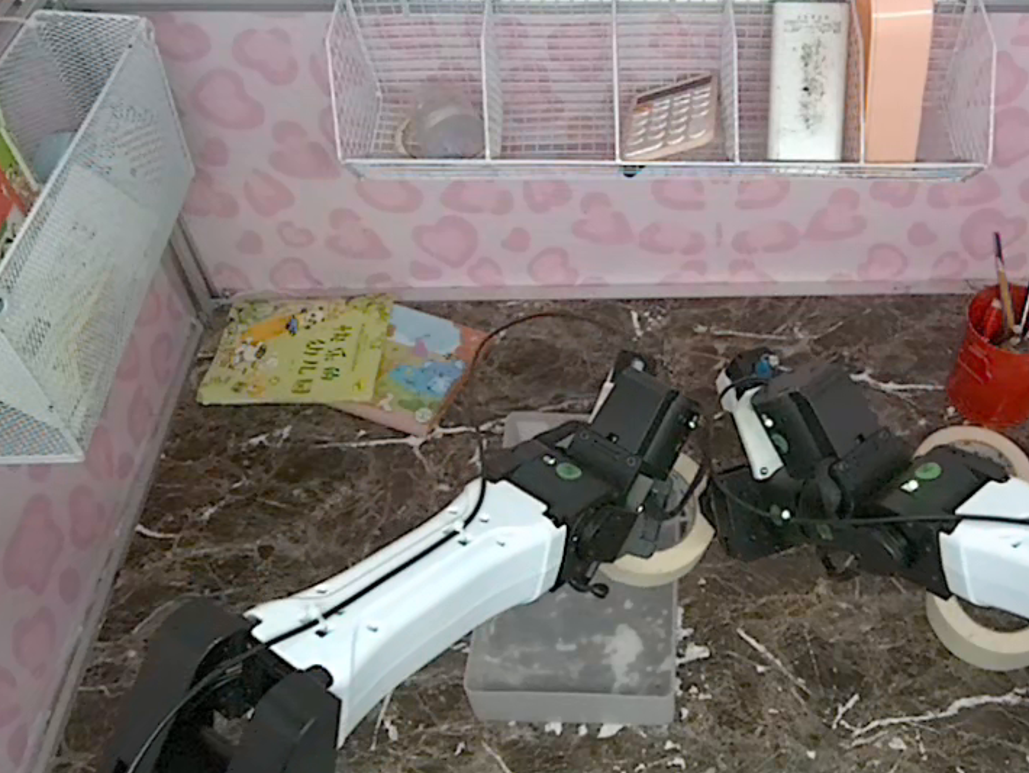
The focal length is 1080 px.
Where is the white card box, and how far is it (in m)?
(809, 41), 0.938 m
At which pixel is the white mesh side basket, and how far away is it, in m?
(28, 371), 0.738 m
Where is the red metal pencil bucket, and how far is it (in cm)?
(1002, 354), 103.6 cm
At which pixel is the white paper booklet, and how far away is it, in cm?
(61, 360), 72.6 cm
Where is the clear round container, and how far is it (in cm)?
(442, 128), 94.4 cm
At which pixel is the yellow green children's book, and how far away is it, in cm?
(335, 353), 118.0 cm
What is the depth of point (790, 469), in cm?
70.8
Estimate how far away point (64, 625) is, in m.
1.02
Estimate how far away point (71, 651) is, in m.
1.02
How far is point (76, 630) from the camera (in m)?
1.03
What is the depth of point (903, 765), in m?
0.89
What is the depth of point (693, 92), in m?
0.99
